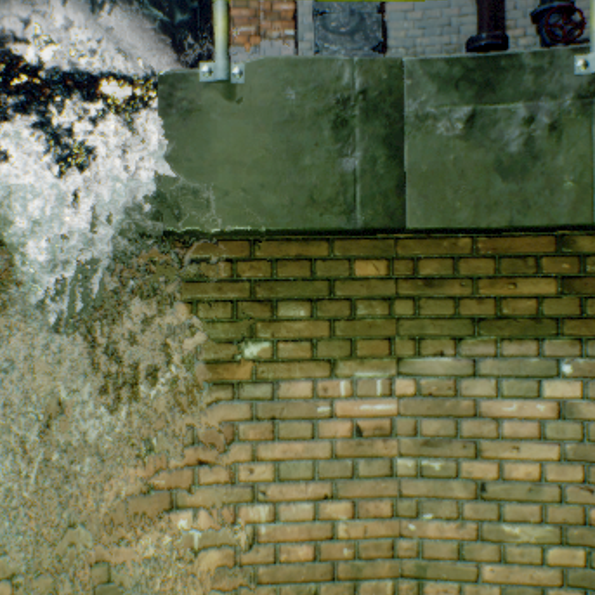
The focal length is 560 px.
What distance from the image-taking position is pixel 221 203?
213 cm

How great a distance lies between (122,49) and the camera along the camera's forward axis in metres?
12.4

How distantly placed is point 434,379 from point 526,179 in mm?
960

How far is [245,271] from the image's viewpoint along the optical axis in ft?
8.20

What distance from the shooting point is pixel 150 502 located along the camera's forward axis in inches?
96.6

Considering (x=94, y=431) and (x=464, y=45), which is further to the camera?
(x=464, y=45)

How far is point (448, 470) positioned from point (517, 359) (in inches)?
23.2

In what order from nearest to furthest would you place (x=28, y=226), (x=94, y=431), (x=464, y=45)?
(x=28, y=226), (x=94, y=431), (x=464, y=45)

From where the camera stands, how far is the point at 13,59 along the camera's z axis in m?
12.7

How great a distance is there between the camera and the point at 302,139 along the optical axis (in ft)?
7.09

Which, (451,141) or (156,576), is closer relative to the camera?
(451,141)

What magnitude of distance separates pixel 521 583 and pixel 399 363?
43.2 inches

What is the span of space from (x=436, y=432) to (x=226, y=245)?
127 centimetres

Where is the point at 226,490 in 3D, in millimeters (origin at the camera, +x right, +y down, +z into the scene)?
(-319, 854, 2539)

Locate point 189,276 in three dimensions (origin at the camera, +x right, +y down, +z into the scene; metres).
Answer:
(-0.48, -0.10, 2.46)

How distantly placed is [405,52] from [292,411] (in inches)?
172

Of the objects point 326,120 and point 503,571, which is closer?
point 326,120

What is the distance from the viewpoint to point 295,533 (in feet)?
8.43

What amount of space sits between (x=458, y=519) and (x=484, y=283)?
107 cm

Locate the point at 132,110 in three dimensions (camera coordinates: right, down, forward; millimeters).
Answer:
(-4890, -5589, 16138)

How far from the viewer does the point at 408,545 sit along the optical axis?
260 cm

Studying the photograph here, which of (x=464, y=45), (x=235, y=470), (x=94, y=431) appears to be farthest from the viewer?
(x=464, y=45)

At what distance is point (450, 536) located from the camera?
2574mm
